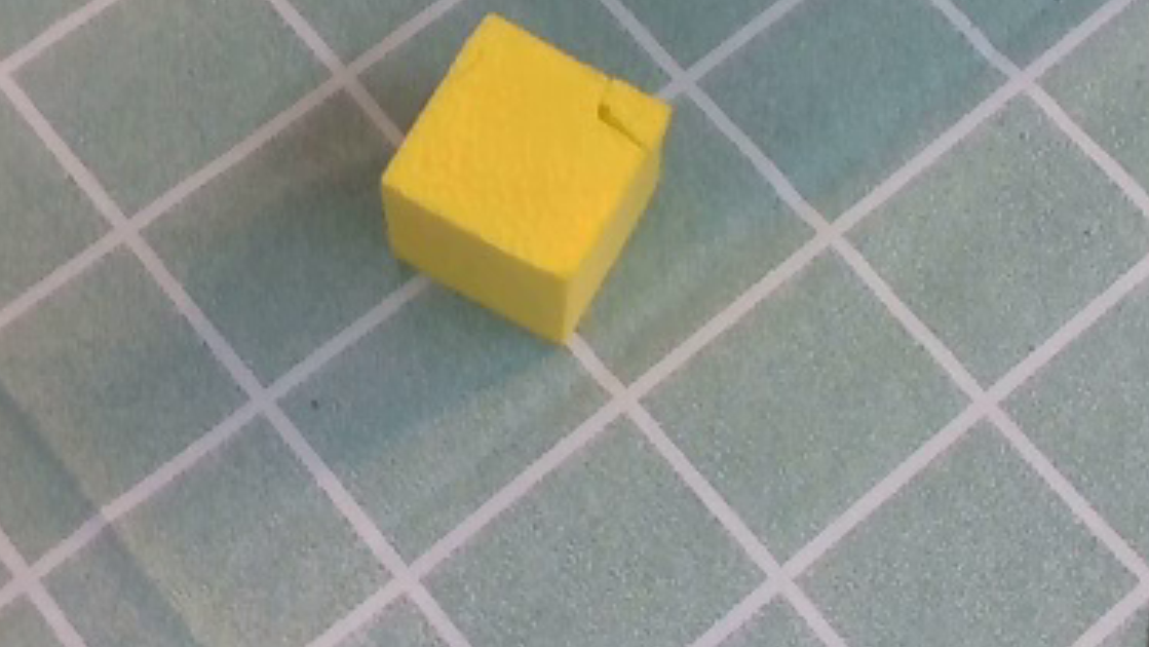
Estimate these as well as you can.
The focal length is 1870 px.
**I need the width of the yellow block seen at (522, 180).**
4.0cm

